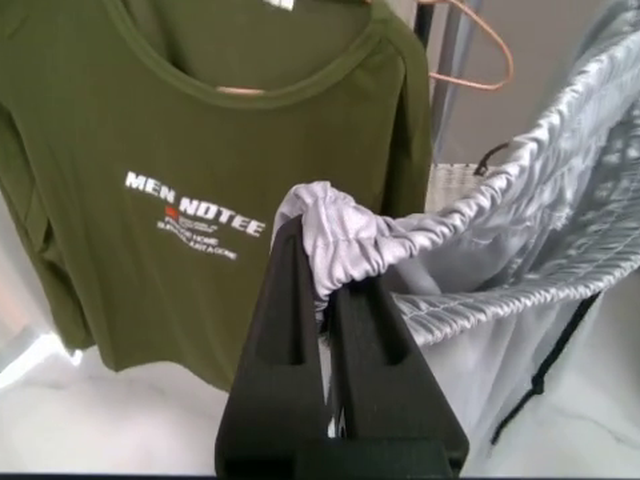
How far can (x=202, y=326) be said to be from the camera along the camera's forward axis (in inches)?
20.62

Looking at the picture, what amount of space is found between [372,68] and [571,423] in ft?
3.640

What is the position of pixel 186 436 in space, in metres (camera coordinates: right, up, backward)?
(-0.323, -0.475, -1.014)

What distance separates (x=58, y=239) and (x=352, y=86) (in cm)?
37.3

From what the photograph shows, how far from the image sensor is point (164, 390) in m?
1.105

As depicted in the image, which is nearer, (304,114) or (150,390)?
(304,114)

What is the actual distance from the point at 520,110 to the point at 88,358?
1.545 m

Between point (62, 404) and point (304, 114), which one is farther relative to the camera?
point (62, 404)

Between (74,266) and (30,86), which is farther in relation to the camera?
(74,266)

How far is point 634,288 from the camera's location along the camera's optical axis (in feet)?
4.642

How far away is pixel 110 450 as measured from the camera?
98.2 centimetres

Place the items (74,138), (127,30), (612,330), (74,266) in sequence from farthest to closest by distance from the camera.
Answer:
(612,330)
(74,266)
(74,138)
(127,30)

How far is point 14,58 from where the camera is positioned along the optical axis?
32.2 centimetres

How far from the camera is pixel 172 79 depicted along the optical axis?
1.024 feet

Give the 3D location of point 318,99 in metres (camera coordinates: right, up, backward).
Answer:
(-0.002, 0.100, -0.311)

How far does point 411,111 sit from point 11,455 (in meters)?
1.200

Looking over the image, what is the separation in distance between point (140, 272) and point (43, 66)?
246 mm

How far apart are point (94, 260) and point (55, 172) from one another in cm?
13.0

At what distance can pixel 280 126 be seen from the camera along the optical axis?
32.7cm

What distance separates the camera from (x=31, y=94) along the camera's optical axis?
0.343m

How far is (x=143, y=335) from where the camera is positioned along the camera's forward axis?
1.930ft

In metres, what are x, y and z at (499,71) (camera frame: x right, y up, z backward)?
(0.581, 0.552, -1.483)

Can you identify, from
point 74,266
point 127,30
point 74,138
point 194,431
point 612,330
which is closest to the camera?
point 127,30
